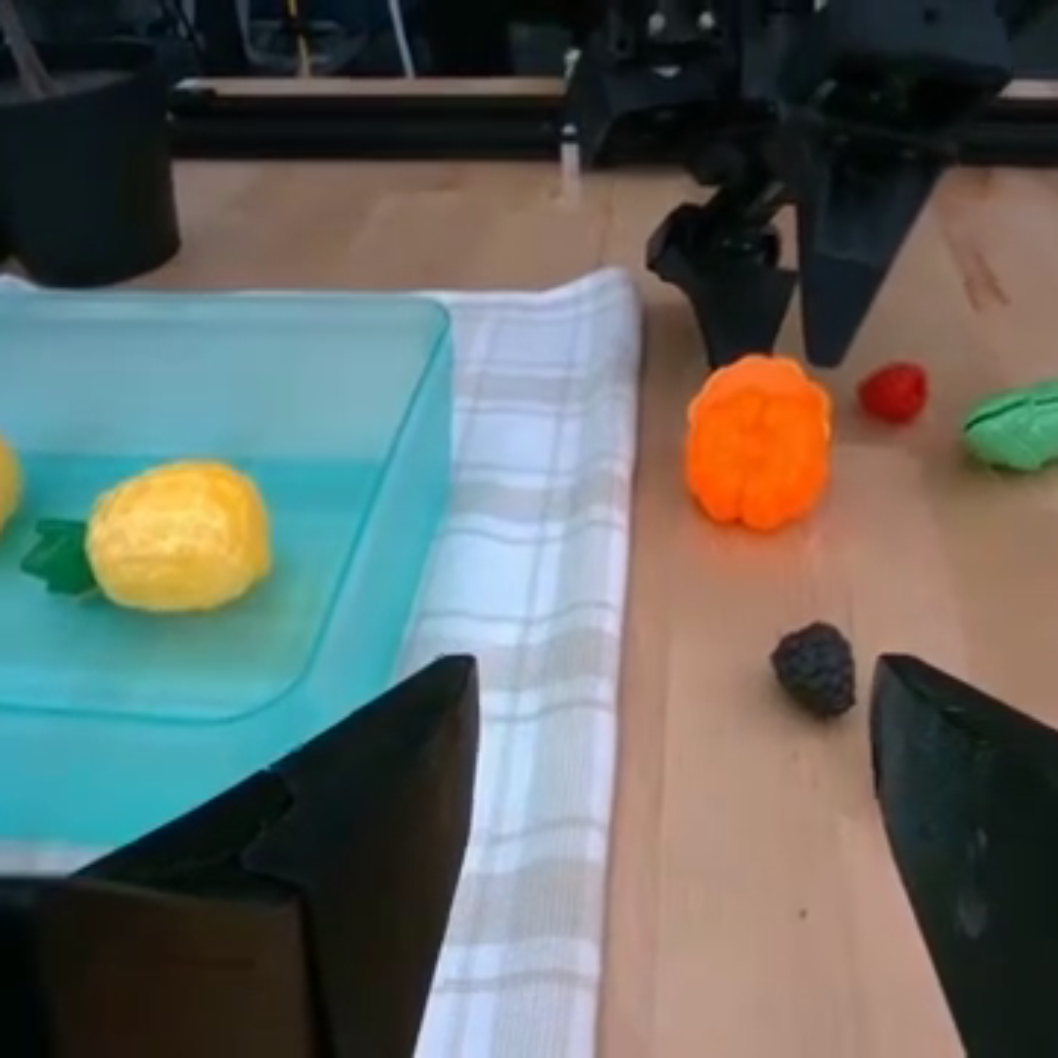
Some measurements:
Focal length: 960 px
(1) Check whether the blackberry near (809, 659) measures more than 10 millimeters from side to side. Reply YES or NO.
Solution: YES
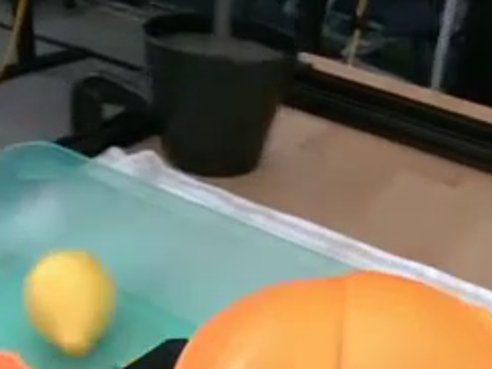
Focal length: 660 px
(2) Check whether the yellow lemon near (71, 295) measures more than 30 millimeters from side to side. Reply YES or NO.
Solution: YES
